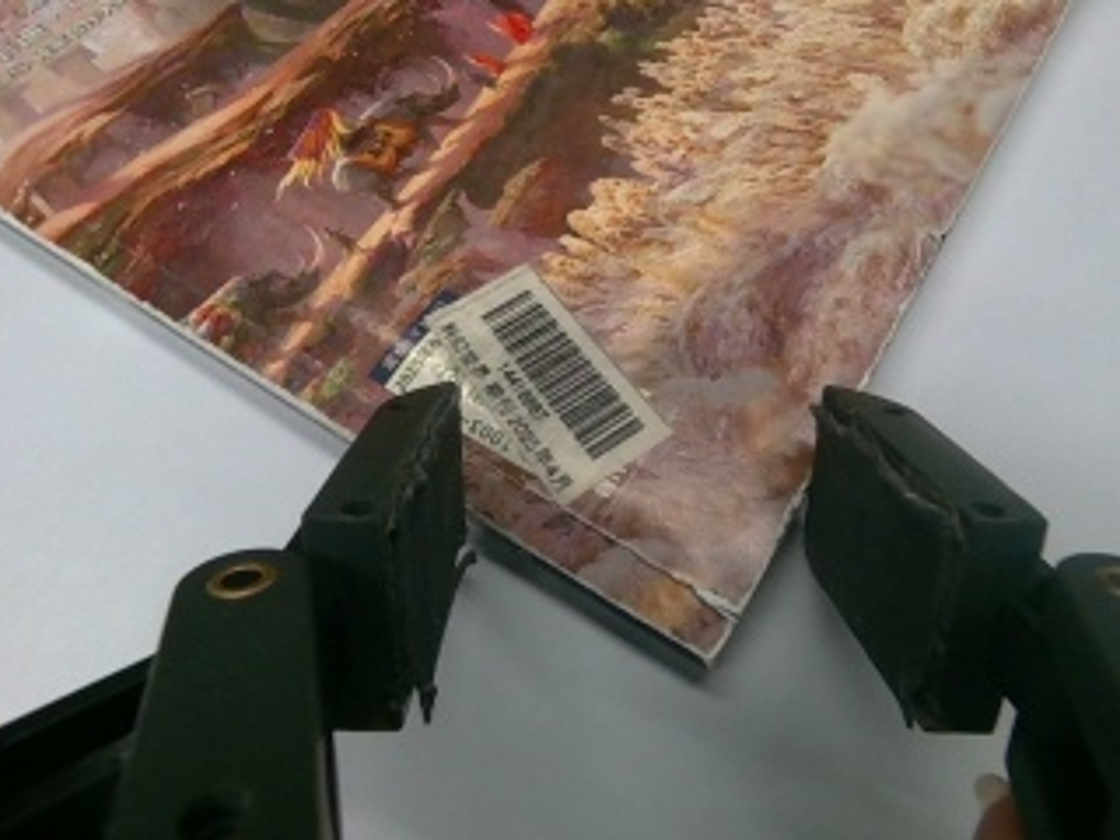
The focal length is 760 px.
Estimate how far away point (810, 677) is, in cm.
9.8
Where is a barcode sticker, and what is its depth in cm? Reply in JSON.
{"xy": [554, 376], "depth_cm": 10.6}
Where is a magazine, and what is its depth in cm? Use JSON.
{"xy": [537, 176], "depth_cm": 13.0}
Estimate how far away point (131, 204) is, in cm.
14.0
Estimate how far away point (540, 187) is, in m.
0.13
